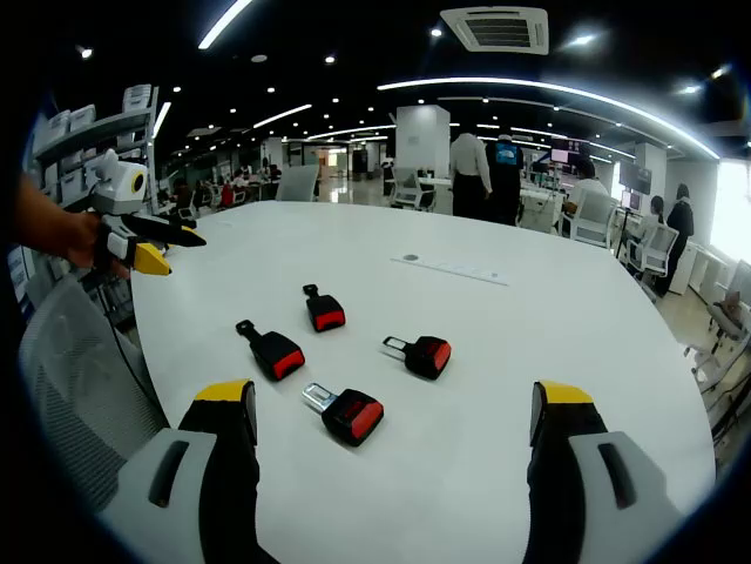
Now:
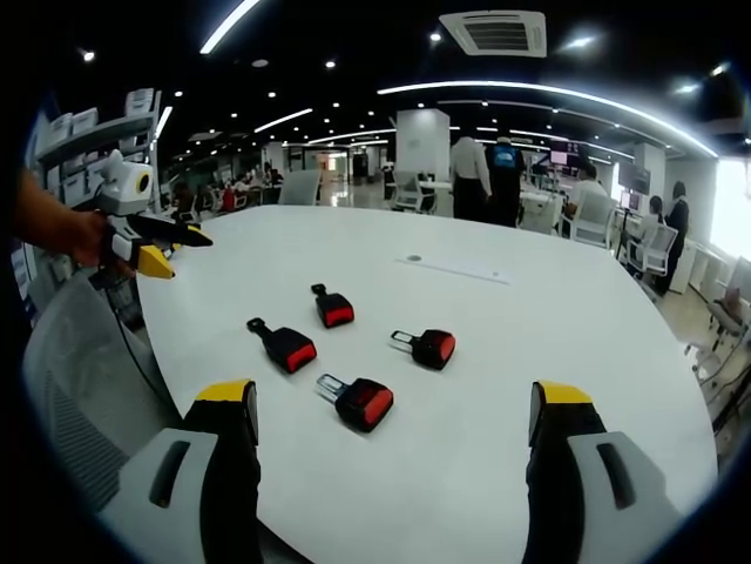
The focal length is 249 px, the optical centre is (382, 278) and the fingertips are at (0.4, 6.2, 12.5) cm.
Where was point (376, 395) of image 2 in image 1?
[364, 408]
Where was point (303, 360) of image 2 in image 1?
[290, 367]
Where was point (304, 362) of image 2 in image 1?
[291, 369]
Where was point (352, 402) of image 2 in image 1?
[339, 416]
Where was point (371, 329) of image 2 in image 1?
[363, 334]
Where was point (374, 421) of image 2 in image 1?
[362, 435]
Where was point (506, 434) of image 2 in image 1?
[501, 445]
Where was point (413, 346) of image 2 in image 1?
[406, 353]
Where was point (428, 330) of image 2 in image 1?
[423, 337]
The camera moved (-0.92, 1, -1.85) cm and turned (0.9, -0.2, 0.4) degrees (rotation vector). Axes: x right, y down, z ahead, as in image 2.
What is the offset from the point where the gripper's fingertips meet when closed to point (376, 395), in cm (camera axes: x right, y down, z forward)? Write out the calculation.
Same point in image 1: (364, 408)
Lens distortion: too large to triangulate
Depth by eye ≈ 23.6 cm
Right of the camera ≈ -0.7 cm
Down from the camera ≈ 12.1 cm
From the fingertips = (right, down, depth) - fingertips = (-0.7, 12.1, 23.6) - (0.4, 6.2, 12.5) = (-1.1, 5.9, 11.1) cm
Between the fingers? no
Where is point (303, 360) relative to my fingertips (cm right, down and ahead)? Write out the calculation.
Same point in image 1: (290, 367)
Lens distortion: too large to triangulate
Depth by eye ≈ 30.7 cm
Right of the camera ≈ -10.6 cm
Down from the camera ≈ 11.0 cm
From the fingertips = (right, down, depth) - fingertips = (-10.6, 11.0, 30.7) - (0.4, 6.2, 12.5) = (-11.0, 4.8, 18.2) cm
Between the fingers? no
